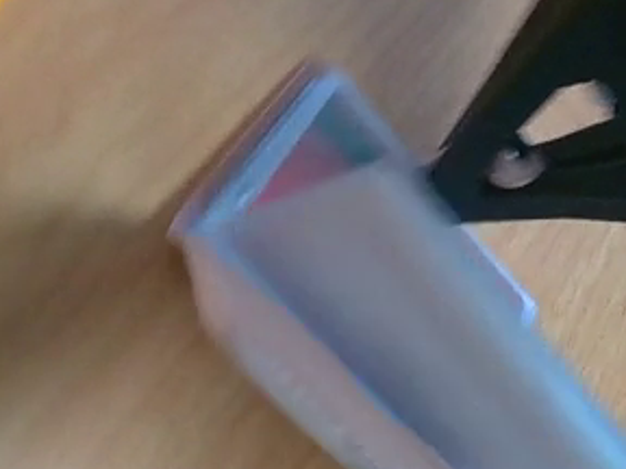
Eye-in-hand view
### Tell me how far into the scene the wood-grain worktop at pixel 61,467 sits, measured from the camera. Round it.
~17 cm

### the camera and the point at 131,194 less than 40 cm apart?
yes

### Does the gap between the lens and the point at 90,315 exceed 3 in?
yes

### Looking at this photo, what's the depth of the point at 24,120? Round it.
~18 cm

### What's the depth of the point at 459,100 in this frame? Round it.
~27 cm

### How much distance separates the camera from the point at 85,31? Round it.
~19 cm

